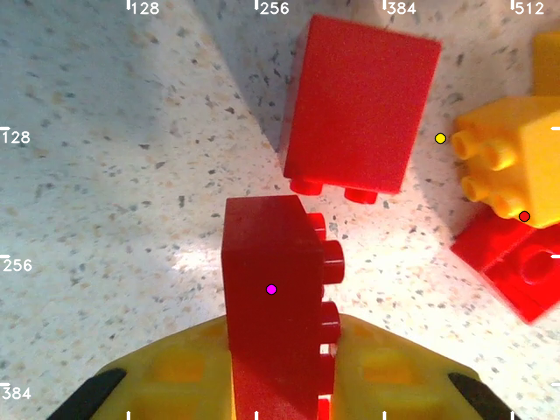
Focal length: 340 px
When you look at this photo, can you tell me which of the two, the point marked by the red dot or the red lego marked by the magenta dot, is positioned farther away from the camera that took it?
The point marked by the red dot
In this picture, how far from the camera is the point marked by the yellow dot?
Approx. 118 millimetres
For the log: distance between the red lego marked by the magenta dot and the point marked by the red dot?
Approx. 80 millimetres
